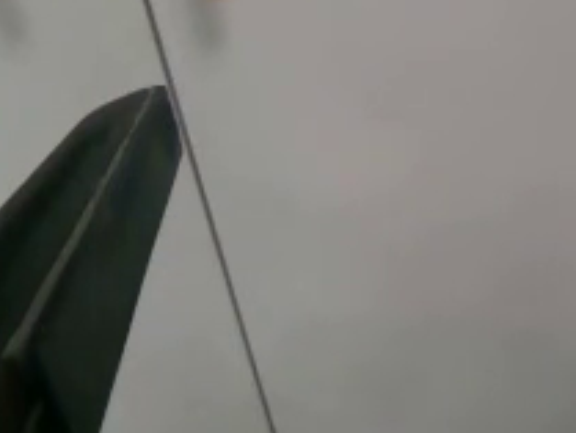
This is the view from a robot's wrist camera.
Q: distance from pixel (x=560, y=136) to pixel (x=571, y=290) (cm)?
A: 10.3 centimeters
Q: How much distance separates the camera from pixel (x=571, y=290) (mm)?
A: 402 millimeters
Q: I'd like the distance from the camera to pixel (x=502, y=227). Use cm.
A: 37.4 centimeters
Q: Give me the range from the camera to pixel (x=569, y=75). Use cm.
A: 30.3 centimeters
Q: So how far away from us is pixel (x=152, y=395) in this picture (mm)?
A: 543 millimeters
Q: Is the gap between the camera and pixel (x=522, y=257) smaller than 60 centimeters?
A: Yes
